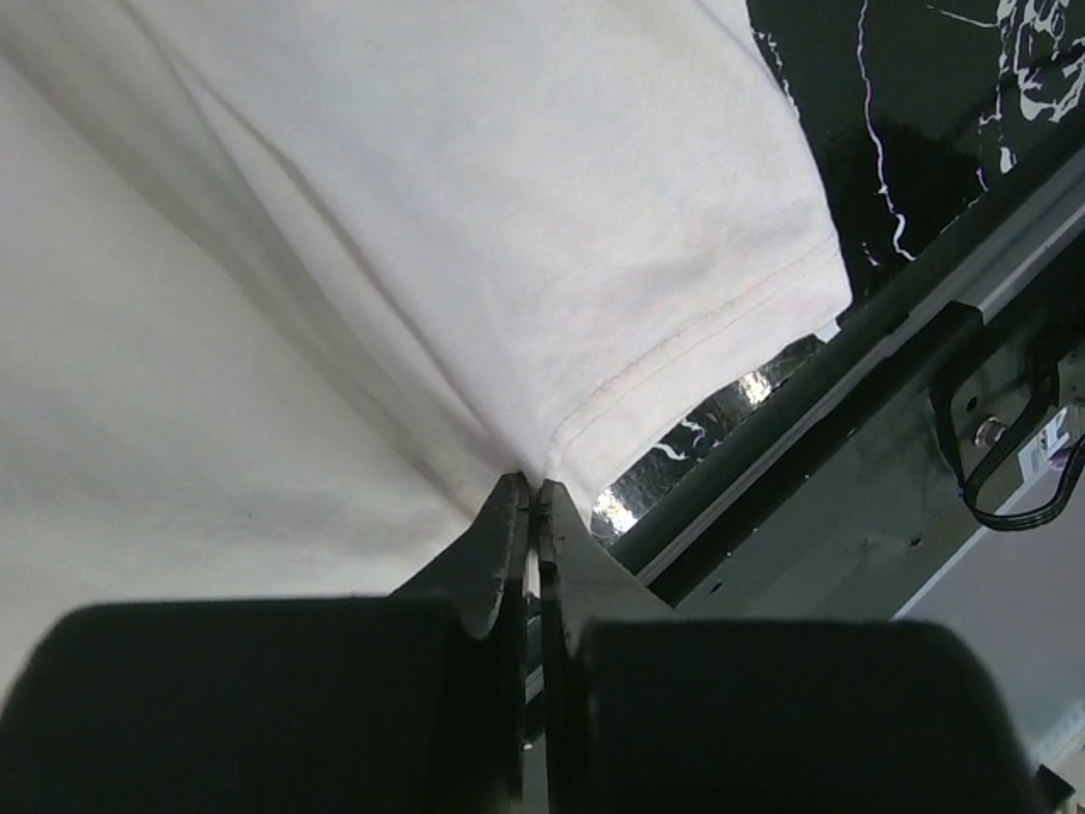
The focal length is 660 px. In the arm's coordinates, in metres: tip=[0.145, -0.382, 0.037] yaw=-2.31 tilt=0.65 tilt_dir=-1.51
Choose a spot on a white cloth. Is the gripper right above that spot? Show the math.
White cloth: at (348, 262)
Spot straight below the gripper: (512, 475)
Offset right in the image: about -0.032 m
Offset up in the image: about 0.052 m
Image right, in the arm's axes = (cos(yaw), sin(yaw)) = (cos(-2.31), sin(-2.31)) = (-0.674, -0.739)
Image up, in the arm's axes = (-sin(yaw), cos(yaw)) = (0.739, -0.674)
Move = offset right * image right + offset up * image up = -0.032 * (-0.674, -0.739) + 0.052 * (0.739, -0.674) = (0.060, -0.011) m
New position = tip + move = (0.145, -0.382) + (0.060, -0.011) = (0.205, -0.393) m
Length of the move = sqrt(0.060^2 + (-0.011)^2) = 0.061 m
Lined up (within 0.02 m)? 0.061 >= 0.02, so no
